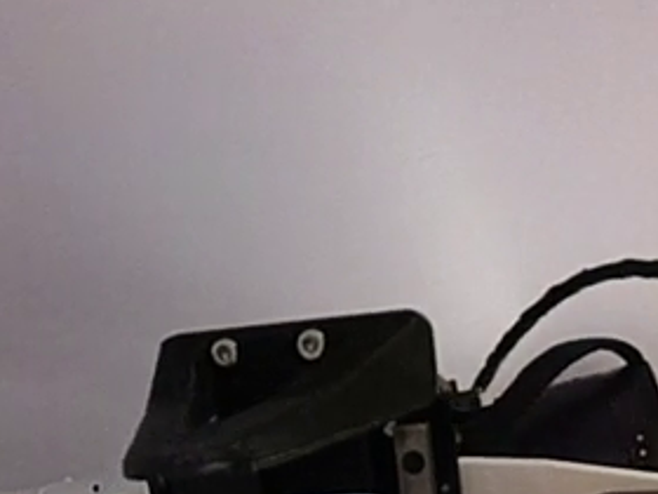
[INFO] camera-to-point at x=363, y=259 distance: 0.824 meters
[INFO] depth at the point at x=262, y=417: 0.137 meters
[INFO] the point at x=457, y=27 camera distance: 0.758 meters
